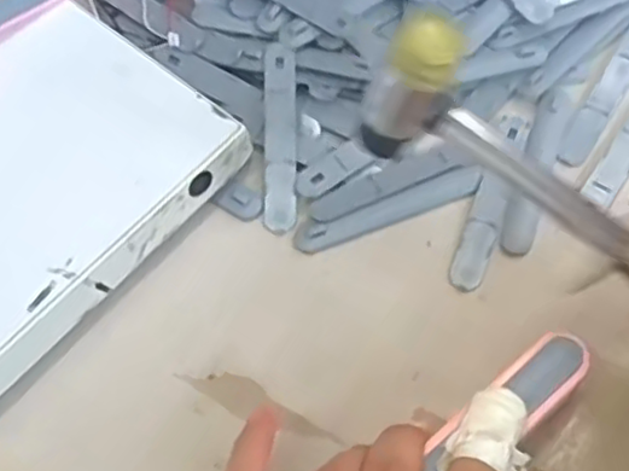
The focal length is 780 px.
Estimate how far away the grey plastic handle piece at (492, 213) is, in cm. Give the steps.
Opposite edges: (519, 116), (461, 291)
Actual size ~ 8.9 cm
Size in the image = sqrt((519 - 461)**2 + (291 - 116)**2) = 184 px
Distance = focal length * actual size / size in the image = 780 * 8.9 / 184 = 37.7 cm
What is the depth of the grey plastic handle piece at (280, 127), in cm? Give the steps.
Opposite edges: (280, 43), (280, 234)
Actual size ~ 9.4 cm
Size in the image = 234 - 43 = 191 px
Distance = focal length * actual size / size in the image = 780 * 9.4 / 191 = 38.4 cm
